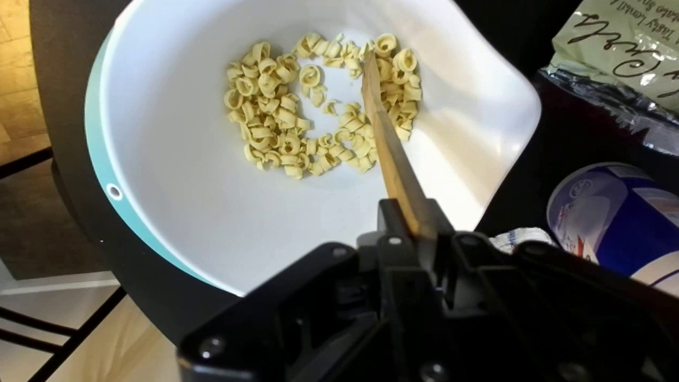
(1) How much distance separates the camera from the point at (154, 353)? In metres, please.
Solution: 1.19m
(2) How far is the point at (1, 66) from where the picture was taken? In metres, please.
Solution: 1.34m
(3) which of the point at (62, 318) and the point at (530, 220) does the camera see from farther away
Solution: the point at (62, 318)
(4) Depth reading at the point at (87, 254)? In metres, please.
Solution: 1.66m
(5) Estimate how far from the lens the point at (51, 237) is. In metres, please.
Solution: 1.65m
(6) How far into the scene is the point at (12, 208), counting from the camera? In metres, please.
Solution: 1.61m
